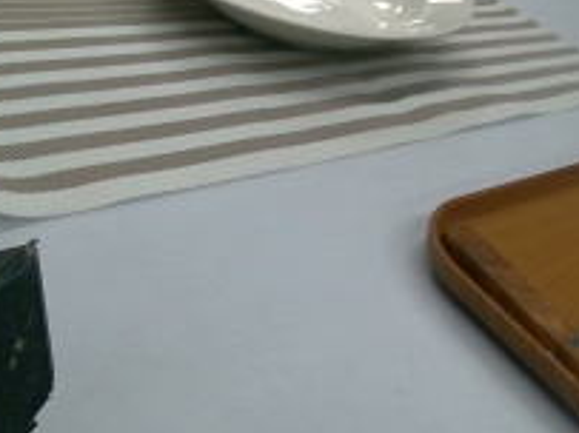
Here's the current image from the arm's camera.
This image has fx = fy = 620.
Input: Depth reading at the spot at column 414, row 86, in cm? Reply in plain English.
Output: The z-distance from the camera to the spot at column 414, row 86 is 36.7 centimeters.
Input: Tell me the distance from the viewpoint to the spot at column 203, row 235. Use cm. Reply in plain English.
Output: From the viewpoint of this photo, the spot at column 203, row 235 is 22.9 centimeters away.
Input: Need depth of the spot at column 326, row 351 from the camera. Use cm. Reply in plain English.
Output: The camera is separated from the spot at column 326, row 351 by 19.5 centimeters.
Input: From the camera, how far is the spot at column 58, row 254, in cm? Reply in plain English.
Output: Measured from the camera, the spot at column 58, row 254 is 20.6 centimeters away.
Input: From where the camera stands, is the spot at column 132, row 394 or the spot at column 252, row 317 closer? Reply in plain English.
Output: Comparing how far the spot at column 132, row 394 and the spot at column 252, row 317 are from the camera, the nearer is the spot at column 132, row 394.
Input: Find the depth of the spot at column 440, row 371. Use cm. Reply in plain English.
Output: The spot at column 440, row 371 appears at a camera distance of 19.7 centimeters.
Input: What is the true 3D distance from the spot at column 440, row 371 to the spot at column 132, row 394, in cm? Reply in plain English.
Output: distance from the spot at column 440, row 371 to the spot at column 132, row 394 is roughly 9.6 centimeters
